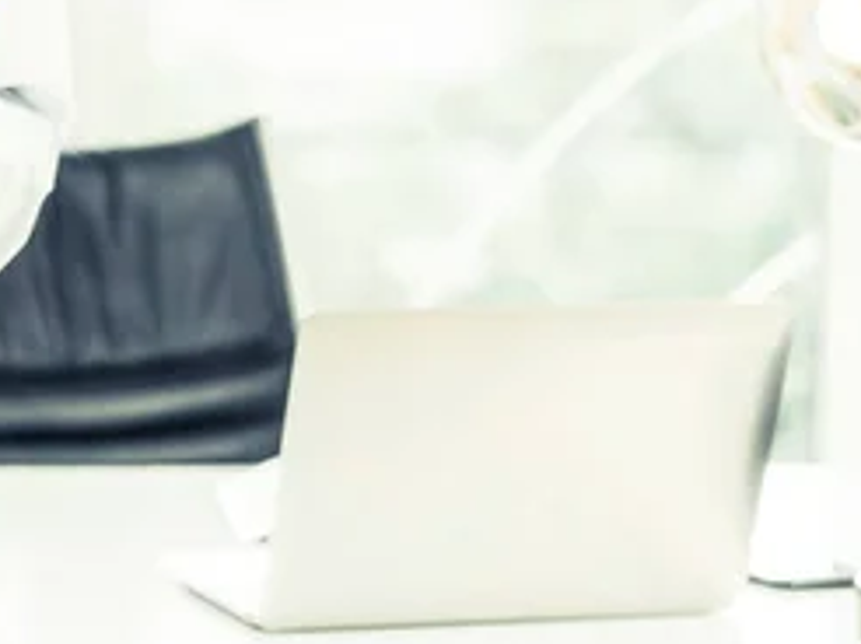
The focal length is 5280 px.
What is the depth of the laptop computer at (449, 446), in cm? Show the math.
Edges: (182, 563), (751, 543)
Actual size ~ 36.0 cm
Apparent size = sqrt((751 - 182)**2 + (563 - 543)**2) = 569 px
Distance = focal length * actual size / apparent size = 5280 * 36.0 / 569 = 334.1 cm
